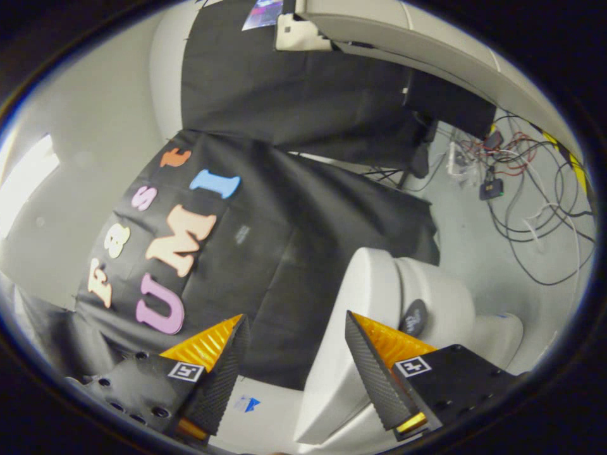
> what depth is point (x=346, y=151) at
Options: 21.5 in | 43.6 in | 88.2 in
43.6 in
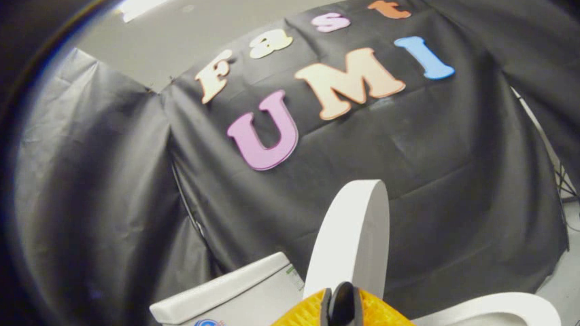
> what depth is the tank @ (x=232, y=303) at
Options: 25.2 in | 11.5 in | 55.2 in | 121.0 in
11.5 in
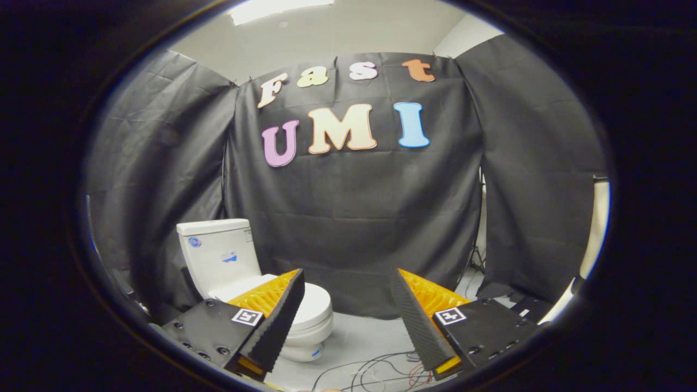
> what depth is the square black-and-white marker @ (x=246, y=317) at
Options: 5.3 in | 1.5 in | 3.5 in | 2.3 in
2.3 in
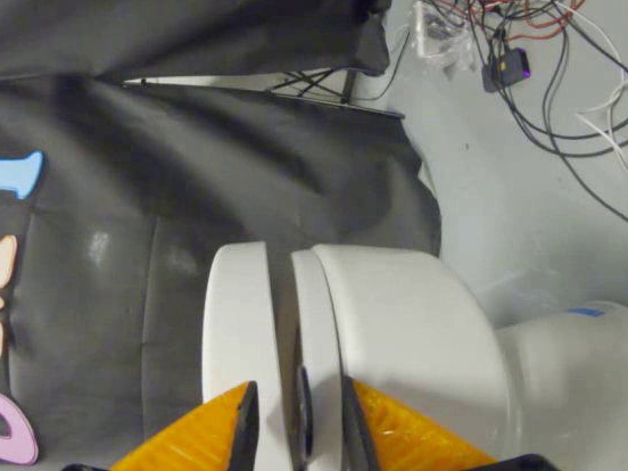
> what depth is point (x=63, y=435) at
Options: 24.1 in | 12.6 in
24.1 in
